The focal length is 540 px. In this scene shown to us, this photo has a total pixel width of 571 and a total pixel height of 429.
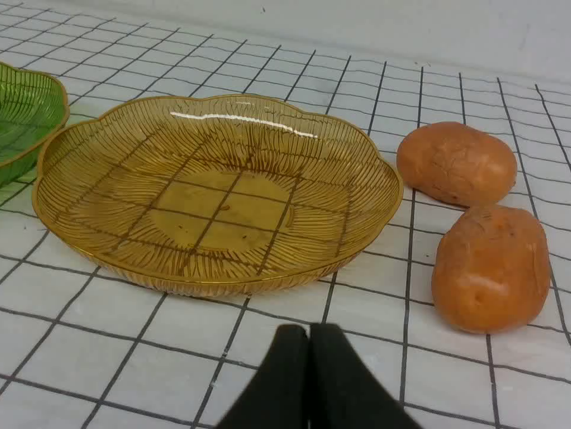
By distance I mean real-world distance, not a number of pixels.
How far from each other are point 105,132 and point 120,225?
0.311 feet

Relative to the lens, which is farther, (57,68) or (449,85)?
(449,85)

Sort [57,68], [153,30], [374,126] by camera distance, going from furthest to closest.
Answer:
[153,30]
[57,68]
[374,126]

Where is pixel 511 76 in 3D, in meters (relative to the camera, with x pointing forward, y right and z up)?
(0.692, 0.288, 0.176)

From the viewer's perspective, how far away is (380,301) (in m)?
0.335

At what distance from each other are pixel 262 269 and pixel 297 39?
18.93 inches

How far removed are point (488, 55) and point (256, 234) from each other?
47.0 cm

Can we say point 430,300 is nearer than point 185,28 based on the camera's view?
Yes

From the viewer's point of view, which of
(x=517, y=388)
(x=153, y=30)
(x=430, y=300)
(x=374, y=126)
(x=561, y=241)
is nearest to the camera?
(x=517, y=388)

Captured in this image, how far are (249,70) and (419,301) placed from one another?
397mm

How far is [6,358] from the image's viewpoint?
11.00 inches

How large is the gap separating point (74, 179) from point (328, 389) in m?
0.349

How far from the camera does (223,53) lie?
683 mm

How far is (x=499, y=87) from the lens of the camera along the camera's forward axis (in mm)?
658

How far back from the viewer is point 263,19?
0.738m

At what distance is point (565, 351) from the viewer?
1.023ft

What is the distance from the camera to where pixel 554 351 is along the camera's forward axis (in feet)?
1.021

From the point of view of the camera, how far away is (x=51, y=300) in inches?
12.40

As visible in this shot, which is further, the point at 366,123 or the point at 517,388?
the point at 366,123

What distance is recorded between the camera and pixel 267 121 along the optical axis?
0.464 meters

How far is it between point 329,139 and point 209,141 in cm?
10.4

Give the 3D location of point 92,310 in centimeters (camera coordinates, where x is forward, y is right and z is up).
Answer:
(31.1, -11.1, -5.5)

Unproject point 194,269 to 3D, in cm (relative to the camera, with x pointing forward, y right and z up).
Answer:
(34.5, -5.8, -3.5)
